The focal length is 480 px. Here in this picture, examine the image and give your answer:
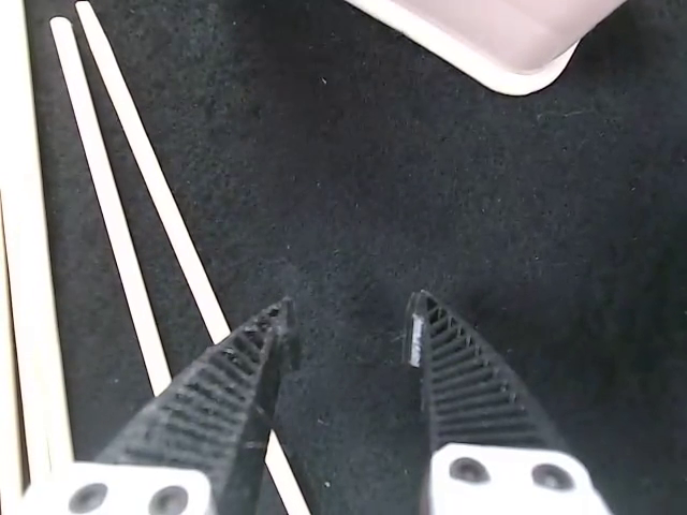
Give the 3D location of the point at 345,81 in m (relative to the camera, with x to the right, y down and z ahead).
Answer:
(-0.003, -0.060, 0.163)

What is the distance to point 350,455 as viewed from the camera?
15.4 cm

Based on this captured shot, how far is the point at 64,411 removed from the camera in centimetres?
14.9

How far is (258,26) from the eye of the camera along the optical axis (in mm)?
163

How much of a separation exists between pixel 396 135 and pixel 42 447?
148 millimetres

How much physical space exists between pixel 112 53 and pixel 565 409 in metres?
0.188

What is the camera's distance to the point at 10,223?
0.152m

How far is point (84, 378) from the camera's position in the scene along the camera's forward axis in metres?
0.151

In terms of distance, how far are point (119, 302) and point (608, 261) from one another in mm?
160

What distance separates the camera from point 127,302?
153 mm

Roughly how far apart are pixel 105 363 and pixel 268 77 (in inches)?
4.15

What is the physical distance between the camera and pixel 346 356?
0.512 feet

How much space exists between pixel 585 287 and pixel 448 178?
0.192 feet

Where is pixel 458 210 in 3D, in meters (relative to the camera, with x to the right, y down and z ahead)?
(0.035, -0.016, 0.162)

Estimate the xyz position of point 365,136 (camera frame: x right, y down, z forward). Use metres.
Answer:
(0.003, -0.041, 0.162)

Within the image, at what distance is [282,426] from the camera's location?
0.153 m

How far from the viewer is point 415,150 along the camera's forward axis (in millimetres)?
163

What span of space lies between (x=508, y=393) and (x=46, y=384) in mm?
136
